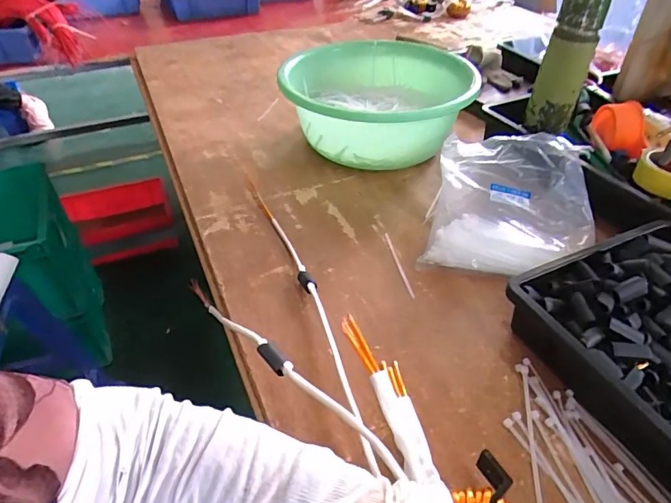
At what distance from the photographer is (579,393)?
399 mm

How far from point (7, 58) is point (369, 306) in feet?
3.499

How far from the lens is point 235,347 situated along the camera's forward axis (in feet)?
1.522

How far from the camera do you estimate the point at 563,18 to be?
2.025 ft

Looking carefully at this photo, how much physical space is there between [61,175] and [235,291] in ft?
6.859

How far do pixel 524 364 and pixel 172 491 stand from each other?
0.327m

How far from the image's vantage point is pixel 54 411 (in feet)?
0.824

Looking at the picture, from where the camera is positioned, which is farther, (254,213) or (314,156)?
(314,156)

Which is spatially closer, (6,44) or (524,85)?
(524,85)

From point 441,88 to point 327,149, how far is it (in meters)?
0.281

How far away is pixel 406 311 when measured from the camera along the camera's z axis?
1.602 feet

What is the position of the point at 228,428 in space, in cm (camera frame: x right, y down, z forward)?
(-6.8, 11.4, 29.2)

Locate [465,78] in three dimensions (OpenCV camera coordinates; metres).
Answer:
(0.234, -0.312, 0.795)

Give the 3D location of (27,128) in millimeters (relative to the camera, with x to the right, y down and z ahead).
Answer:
(-1506, -603, 2277)

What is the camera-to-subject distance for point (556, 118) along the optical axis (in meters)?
0.679

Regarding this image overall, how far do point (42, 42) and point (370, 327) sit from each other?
1.074 metres

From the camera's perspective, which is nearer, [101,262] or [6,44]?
[6,44]

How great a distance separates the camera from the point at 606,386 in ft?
1.199

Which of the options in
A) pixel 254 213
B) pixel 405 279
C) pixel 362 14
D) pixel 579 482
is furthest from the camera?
pixel 362 14

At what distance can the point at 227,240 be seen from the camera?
59.2 centimetres

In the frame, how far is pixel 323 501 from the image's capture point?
0.255 metres

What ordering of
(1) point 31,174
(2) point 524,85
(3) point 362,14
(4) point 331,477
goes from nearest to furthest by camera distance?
(4) point 331,477 < (2) point 524,85 < (1) point 31,174 < (3) point 362,14

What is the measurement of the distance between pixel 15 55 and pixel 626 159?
126.3cm
